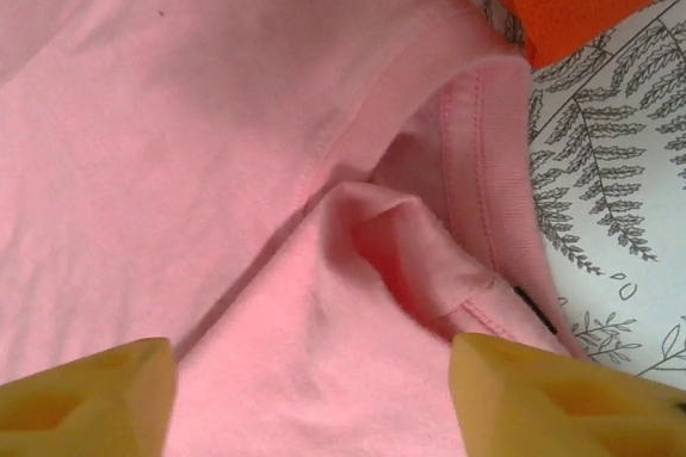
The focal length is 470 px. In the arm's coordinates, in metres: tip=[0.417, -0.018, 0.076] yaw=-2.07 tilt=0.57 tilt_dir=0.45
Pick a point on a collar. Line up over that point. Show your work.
Collar: at (483, 193)
Going straight down, the gripper lands at: (382, 288)
Error right in the picture: about 0.025 m
Error up in the picture: about 0.026 m
Picture right, in the arm's axes = (cos(yaw), sin(yaw)) = (cos(-2.07), sin(-2.07)) = (-0.479, -0.878)
Picture up, in the arm's axes = (-sin(yaw), cos(yaw)) = (0.878, -0.479)
Move = error right * picture right + error up * picture up = 0.025 * (-0.479, -0.878) + 0.026 * (0.878, -0.479) = (0.011, -0.034) m
Target = tip + move = (0.417, -0.018) + (0.011, -0.034) = (0.428, -0.052) m
Distance to move = sqrt(0.011^2 + (-0.034)^2) = 0.036 m
Lined up already (within 0.02 m)? 0.036 >= 0.02, so no
